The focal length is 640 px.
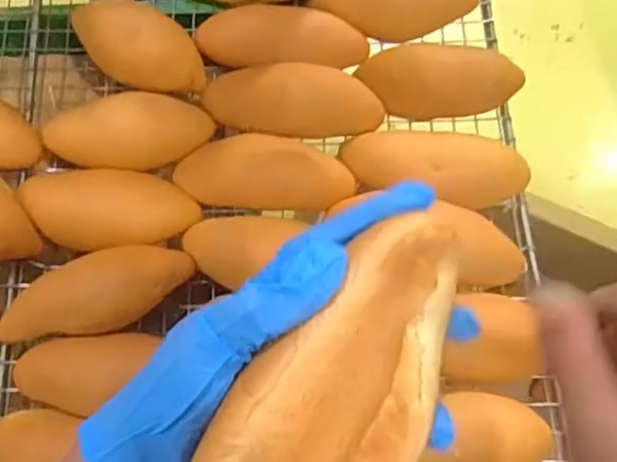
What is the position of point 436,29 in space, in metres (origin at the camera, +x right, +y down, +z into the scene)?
(0.122, -0.193, 0.614)

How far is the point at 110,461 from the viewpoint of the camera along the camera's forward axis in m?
0.246

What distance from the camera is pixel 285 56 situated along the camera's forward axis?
1.887 feet

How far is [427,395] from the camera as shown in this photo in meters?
0.240

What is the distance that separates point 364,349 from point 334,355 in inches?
0.46

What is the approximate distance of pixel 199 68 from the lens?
56.0 cm

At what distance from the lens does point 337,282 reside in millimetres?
226

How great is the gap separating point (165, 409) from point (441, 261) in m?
0.114

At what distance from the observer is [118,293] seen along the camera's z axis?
49.2cm

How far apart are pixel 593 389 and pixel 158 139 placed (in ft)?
1.271

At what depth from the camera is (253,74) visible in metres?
0.542

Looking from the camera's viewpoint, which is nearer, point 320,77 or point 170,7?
point 320,77

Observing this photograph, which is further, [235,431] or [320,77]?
[320,77]

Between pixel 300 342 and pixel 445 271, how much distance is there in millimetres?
60

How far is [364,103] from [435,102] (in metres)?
0.076

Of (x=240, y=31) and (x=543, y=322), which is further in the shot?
(x=240, y=31)

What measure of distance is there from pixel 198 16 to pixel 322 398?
0.471 m

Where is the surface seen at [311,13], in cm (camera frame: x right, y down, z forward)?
(0.3, -19.6, 56.3)

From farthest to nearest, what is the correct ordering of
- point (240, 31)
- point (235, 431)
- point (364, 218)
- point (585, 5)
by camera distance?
point (585, 5), point (240, 31), point (364, 218), point (235, 431)

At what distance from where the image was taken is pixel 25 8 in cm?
57.7

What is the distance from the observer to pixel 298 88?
54.1 centimetres

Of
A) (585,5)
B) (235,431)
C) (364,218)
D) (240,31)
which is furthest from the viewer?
(585,5)

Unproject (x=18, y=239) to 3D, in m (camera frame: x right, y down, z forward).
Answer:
(-0.236, 0.008, 0.499)
